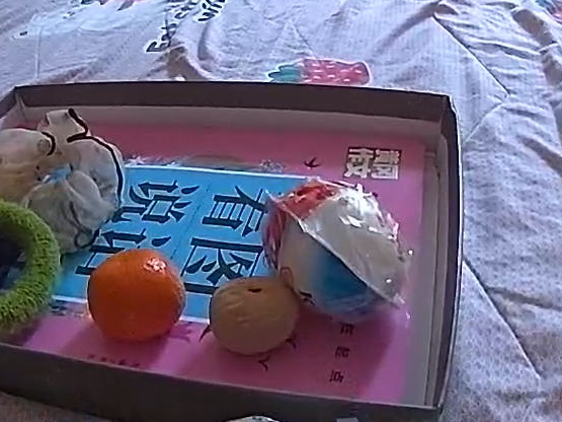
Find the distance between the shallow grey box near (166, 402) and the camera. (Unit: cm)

about 21.7 cm

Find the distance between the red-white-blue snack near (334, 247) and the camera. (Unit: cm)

about 22.5 cm

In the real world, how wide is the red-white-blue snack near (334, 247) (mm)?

about 49 mm

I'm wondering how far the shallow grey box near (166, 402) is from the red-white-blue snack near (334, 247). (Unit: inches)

about 3.2 in

